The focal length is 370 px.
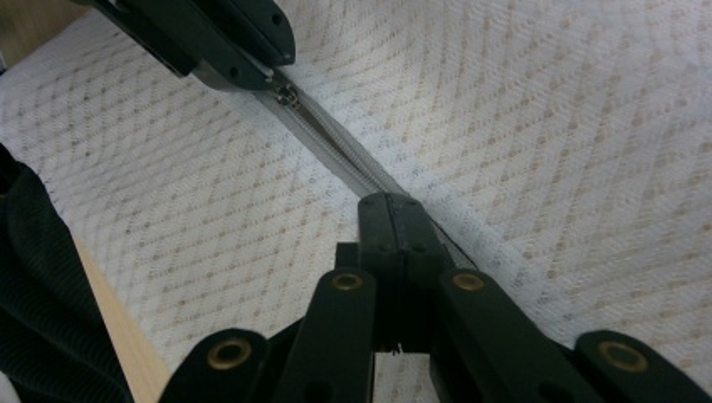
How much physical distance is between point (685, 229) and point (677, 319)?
22 mm

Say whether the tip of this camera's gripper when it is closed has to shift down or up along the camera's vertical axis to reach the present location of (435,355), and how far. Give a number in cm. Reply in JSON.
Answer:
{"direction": "down", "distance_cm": 2.3}

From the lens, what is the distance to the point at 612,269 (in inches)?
3.77

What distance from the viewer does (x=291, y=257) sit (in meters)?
0.103

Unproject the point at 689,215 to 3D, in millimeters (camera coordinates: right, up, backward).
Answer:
(83, -3, -89)

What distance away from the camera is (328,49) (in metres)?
0.130

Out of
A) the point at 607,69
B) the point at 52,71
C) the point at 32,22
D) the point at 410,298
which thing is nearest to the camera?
the point at 410,298

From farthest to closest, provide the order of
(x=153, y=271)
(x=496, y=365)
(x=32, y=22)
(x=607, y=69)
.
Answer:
(x=32, y=22)
(x=153, y=271)
(x=607, y=69)
(x=496, y=365)

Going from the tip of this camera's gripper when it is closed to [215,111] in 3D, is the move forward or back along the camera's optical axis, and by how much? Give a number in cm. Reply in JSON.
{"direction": "forward", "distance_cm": 2.2}

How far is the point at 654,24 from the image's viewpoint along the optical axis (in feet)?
0.320

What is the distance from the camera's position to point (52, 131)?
0.489 ft

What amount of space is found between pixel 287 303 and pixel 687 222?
0.341ft

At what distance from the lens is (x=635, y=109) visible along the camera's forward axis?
0.317 ft

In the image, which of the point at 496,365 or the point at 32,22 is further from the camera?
the point at 32,22

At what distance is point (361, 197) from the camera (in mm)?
100

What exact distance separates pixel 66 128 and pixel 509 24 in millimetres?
171

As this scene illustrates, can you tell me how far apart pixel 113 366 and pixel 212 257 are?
89 mm

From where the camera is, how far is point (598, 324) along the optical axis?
9.6cm

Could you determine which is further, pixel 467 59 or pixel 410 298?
pixel 467 59

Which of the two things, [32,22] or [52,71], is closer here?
[52,71]

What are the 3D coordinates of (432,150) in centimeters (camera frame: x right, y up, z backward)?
(2.5, 1.7, -11.7)

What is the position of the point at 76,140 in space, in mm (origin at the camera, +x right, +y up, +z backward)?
(-114, 26, -149)

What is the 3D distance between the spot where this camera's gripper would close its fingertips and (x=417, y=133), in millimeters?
33

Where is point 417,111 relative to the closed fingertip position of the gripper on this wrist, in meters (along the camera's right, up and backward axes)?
(0.011, 0.038, -0.006)

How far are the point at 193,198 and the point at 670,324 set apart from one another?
5.42 inches

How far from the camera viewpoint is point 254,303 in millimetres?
104

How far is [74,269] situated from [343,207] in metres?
0.146
